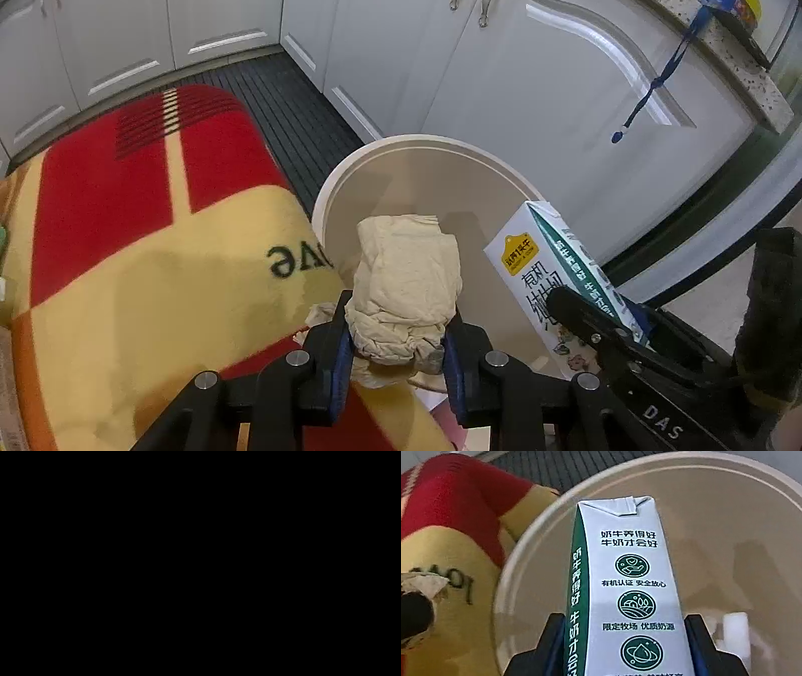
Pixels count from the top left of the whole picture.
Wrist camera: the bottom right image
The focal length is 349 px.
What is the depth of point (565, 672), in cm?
9.5
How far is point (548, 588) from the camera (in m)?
0.320
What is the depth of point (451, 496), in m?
0.276
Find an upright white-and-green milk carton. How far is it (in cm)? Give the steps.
Pixel: (636, 644)
Edges: (564, 655), (689, 651)
Apparent size = sqrt((689 - 564)^2 + (655 - 651)^2) = 125 px
Actual size: about 3.6 cm
Distance from the camera = focal length * actual size / apparent size = 349 * 3.6 / 125 = 10.1 cm
